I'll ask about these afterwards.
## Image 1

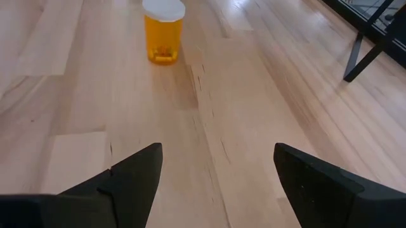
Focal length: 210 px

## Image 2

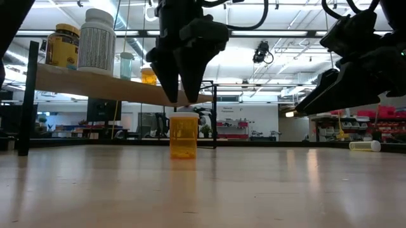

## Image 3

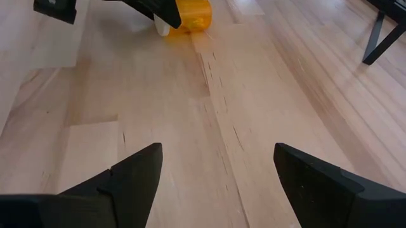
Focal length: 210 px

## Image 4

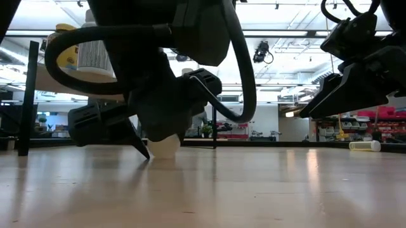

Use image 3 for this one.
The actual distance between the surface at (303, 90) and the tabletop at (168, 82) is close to 0.157 metres.
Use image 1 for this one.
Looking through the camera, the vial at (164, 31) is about 0.219 metres away.
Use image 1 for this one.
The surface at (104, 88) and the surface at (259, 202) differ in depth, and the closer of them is the surface at (259, 202).
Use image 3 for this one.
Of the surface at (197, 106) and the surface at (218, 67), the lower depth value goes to the surface at (197, 106).
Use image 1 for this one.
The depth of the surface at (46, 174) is 0.156 metres.
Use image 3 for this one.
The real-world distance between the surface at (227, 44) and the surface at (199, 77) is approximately 0.078 metres.
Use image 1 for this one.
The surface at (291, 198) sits 0.091 metres from the camera.
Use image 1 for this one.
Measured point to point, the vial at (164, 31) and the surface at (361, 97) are 0.281 metres apart.
